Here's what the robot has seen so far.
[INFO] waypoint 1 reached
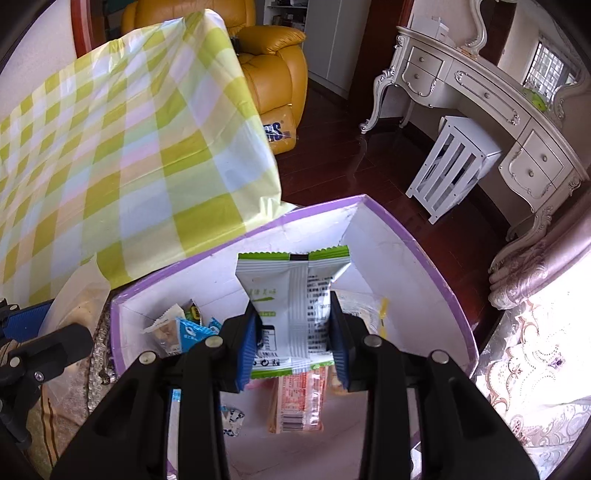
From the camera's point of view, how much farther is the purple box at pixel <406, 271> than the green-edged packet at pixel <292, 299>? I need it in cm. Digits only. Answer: 14.8
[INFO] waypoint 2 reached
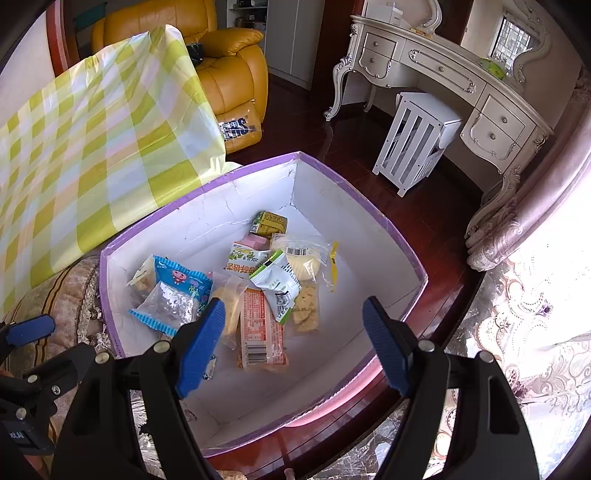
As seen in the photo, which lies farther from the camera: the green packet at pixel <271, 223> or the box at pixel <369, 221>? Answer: green packet
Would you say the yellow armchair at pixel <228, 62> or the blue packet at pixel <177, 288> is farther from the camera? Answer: yellow armchair
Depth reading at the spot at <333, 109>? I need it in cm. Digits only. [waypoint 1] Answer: 150.9
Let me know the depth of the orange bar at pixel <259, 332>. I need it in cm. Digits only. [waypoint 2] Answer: 24.3
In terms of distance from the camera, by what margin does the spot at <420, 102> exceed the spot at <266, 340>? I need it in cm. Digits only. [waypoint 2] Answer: 49.9
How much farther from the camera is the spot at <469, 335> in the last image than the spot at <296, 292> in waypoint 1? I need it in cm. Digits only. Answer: 53.7
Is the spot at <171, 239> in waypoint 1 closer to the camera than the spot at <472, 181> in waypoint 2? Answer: Yes
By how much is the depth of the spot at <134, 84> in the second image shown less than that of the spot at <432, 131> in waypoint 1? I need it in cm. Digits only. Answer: 99.1
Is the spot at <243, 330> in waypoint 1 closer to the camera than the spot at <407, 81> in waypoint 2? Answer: Yes
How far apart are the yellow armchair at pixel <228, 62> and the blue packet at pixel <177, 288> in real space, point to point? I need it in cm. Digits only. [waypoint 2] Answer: 107.3
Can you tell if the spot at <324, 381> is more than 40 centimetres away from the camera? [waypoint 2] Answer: No
